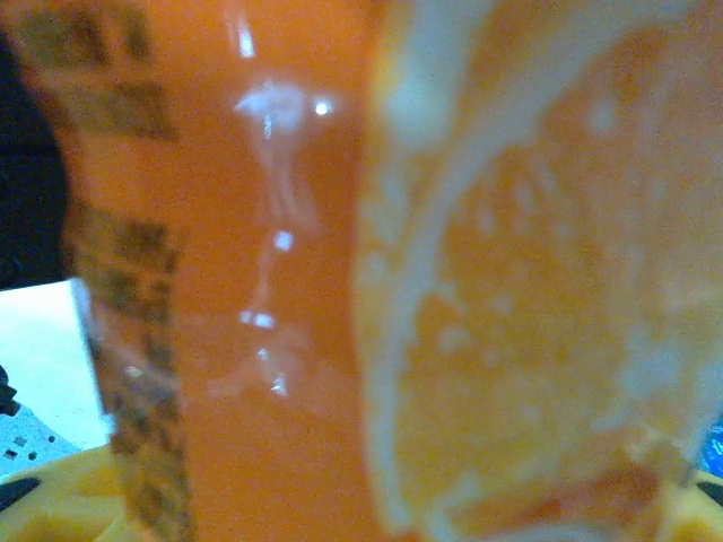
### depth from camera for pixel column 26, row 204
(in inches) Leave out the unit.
3.1

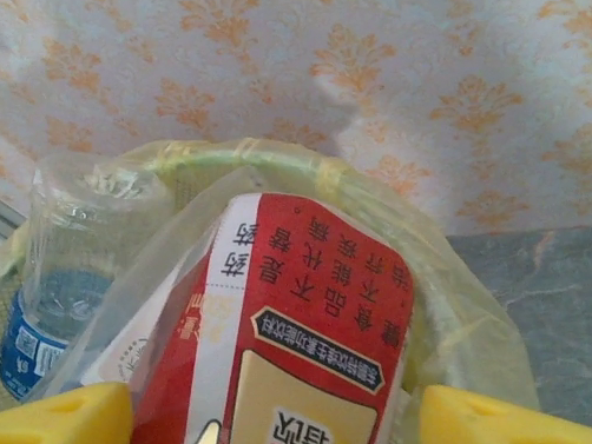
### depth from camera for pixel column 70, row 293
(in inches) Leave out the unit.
7.6

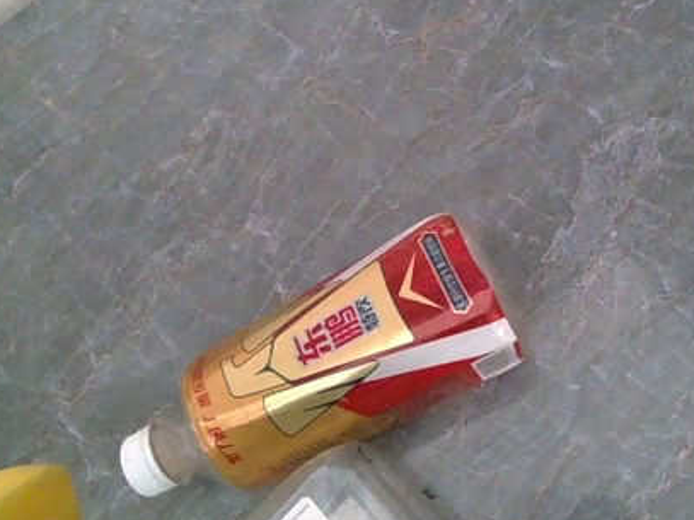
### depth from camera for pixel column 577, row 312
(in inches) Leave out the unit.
12.0

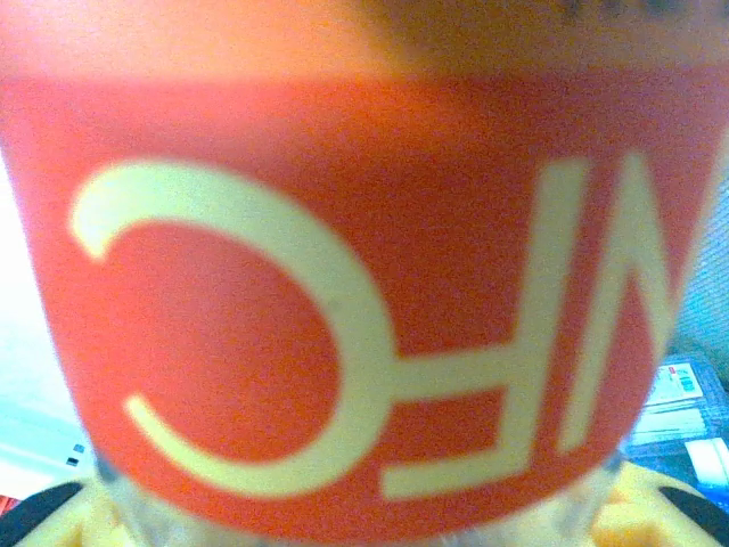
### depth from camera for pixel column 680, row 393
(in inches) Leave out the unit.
11.8

